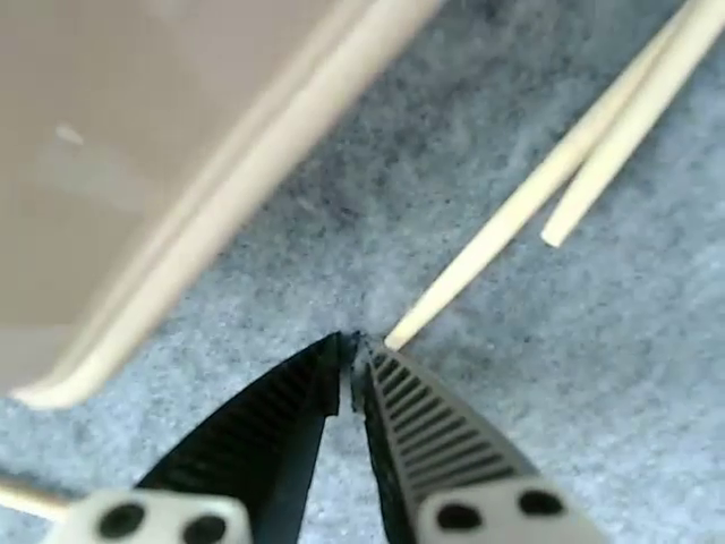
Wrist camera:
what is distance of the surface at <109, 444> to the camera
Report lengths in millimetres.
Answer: 153 mm
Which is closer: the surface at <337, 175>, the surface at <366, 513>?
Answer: the surface at <337, 175>
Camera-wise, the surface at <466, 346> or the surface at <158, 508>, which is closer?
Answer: the surface at <158, 508>
